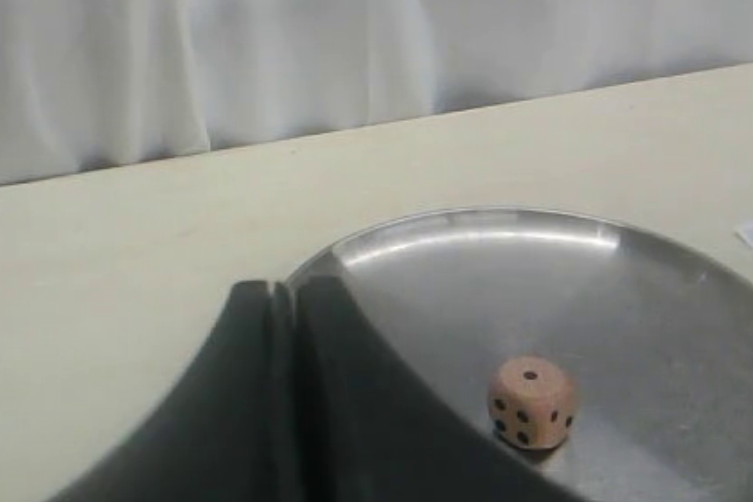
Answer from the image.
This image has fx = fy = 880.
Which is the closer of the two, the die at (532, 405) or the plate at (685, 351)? The closer one is the die.
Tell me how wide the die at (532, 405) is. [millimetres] Roughly 34 mm.
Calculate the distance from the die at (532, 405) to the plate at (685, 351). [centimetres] 10.7 cm
